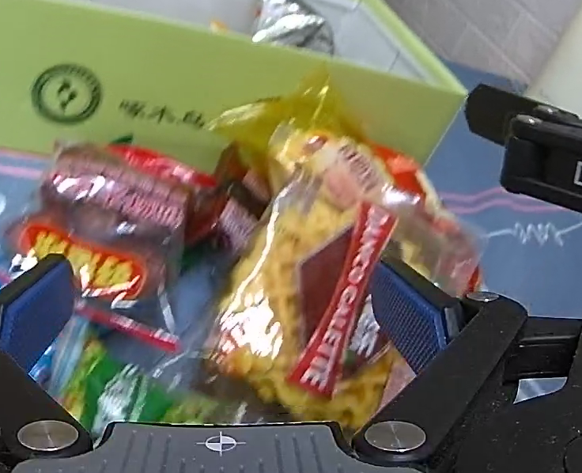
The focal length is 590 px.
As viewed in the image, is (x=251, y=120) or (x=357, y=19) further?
(x=357, y=19)

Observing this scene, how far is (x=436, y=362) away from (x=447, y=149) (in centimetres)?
44.0

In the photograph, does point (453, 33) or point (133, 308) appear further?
point (453, 33)

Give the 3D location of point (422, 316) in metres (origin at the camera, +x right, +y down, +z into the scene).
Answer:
(0.026, 0.016, 0.115)

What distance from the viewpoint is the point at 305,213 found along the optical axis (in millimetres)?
230

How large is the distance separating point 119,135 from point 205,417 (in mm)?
163

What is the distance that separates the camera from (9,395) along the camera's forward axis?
0.224 ft

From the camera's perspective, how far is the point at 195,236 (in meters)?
0.257

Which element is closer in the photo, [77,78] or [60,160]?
[60,160]

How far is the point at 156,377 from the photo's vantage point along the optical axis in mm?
200

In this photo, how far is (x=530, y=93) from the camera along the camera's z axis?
2.075ft

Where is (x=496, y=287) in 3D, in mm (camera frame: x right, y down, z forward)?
(137, 37, 379)

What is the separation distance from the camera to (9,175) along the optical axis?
0.894 ft

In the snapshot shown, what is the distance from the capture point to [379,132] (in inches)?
13.55

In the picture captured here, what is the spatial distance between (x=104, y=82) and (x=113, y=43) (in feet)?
0.074

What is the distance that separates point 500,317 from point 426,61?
313 mm

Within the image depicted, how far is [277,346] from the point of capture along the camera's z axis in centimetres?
20.8

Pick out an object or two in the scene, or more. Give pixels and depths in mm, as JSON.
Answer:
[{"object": "green box", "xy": [90, 73], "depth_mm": 265}]
